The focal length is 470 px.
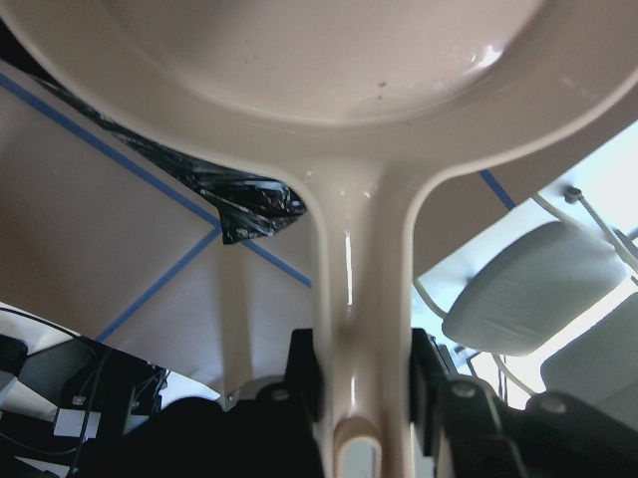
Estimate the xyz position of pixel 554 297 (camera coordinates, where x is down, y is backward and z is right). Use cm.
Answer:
(16.7, -130.7, 63.9)

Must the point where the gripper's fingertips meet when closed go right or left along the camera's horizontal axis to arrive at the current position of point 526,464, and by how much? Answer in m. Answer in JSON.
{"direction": "right", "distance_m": 0.027}

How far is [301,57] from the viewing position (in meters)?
0.178

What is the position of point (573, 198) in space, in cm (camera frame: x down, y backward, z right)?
(-13.9, -163.2, 86.5)

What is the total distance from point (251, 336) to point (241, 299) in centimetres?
7.2

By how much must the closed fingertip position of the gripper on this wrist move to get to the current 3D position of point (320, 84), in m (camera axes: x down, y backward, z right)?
(-0.099, -0.023, -0.014)

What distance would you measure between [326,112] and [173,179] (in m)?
0.306

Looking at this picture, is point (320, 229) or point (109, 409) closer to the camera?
point (320, 229)

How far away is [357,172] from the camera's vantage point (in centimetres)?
14.6

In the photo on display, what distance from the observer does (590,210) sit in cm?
161.5

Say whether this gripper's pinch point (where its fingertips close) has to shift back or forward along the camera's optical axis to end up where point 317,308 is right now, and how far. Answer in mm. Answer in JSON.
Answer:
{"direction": "back", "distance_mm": 20}

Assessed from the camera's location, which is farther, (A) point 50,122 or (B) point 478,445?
(A) point 50,122

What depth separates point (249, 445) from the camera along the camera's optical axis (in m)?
0.091

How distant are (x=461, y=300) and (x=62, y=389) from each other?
0.978 metres

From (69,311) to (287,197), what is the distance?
343mm

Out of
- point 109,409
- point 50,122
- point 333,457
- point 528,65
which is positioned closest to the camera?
point 333,457

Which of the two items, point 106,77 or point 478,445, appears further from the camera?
point 106,77

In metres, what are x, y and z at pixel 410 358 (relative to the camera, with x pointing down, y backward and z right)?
(0.035, -0.137, 0.024)

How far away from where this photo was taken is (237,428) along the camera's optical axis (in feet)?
0.340

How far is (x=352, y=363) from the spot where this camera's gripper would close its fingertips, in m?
0.022

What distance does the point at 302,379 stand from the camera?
120mm

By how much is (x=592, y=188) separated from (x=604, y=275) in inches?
19.57

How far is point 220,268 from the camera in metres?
0.536

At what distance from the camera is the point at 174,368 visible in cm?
63.9

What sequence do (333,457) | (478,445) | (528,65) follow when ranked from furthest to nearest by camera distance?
(528,65), (333,457), (478,445)

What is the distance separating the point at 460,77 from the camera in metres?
0.186

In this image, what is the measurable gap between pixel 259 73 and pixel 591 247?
1265 mm
